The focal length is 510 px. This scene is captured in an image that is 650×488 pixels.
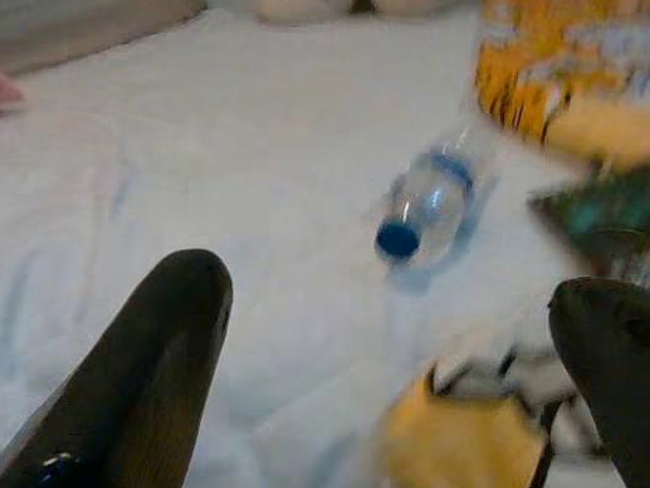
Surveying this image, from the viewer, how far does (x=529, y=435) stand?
0.864 ft

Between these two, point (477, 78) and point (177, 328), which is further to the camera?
point (477, 78)

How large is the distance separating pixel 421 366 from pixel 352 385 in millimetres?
45

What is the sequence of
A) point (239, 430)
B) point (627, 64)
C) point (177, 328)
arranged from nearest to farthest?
1. point (177, 328)
2. point (239, 430)
3. point (627, 64)

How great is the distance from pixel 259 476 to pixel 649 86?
0.65m

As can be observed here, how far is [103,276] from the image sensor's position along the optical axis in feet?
1.43

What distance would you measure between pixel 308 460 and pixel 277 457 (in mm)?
20

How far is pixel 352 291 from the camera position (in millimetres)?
382

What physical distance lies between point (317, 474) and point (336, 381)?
0.06 m

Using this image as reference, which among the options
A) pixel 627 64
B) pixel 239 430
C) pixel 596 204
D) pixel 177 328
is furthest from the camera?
pixel 627 64

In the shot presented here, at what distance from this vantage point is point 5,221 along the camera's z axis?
1.701 feet

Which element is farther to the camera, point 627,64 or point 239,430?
point 627,64

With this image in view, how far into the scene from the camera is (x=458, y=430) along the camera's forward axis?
0.28 meters

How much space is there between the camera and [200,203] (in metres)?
0.52

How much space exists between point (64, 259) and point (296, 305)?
0.729 feet

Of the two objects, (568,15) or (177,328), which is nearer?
(177,328)

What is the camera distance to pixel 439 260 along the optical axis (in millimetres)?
394

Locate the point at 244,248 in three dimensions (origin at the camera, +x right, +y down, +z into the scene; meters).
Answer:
(-0.069, 0.004, 0.447)

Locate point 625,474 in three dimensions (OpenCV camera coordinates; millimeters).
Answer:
(48, 37, 79)

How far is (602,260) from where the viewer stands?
0.35 meters

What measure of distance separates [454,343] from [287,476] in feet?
0.42

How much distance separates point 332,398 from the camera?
320mm

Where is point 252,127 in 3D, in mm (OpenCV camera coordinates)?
(-97, -155, 690)
